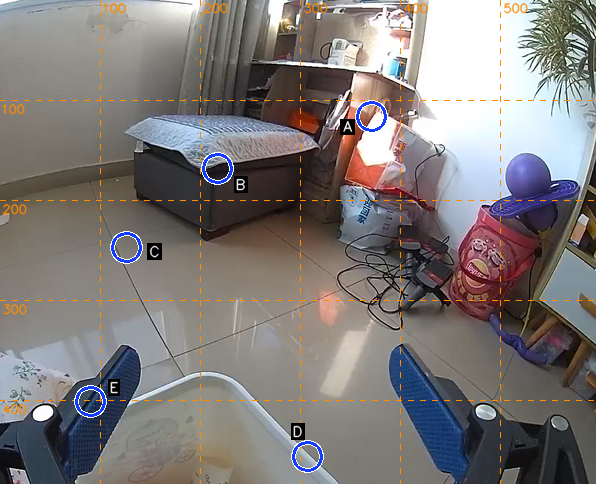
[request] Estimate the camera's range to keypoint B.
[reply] 96.9 centimetres
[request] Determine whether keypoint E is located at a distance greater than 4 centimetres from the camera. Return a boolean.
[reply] true
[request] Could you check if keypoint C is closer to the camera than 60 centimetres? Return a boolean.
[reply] false
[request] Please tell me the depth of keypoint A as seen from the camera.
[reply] 124.8 centimetres
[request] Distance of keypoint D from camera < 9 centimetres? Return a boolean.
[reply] false
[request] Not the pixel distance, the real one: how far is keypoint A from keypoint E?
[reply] 138.1 centimetres
